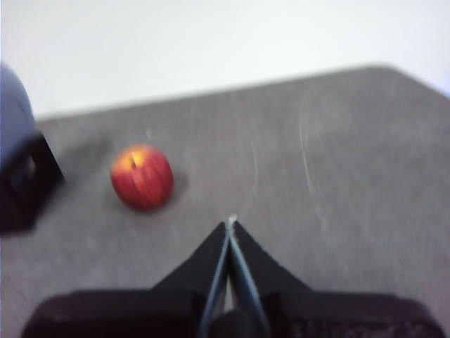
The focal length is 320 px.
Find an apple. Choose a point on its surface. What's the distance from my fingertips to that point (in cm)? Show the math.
Where the fingertips would meet: pixel (230, 229), depth ≈ 13.4 cm
Apple: pixel (141, 172), depth ≈ 37.3 cm
Ahead = object depth - fingertip depth = 37.3 - 13.4 = 23.9 cm
Right of the fingertips ≈ -10.4 cm
Down from the fingertips ≈ -2.1 cm
Distance = √(ahead² + right² + down²) = √(23.9² + (-10.4)² + (-2.1)²) = 26.1 cm
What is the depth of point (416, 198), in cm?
35.9
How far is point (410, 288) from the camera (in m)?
0.268
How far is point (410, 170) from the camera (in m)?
0.403
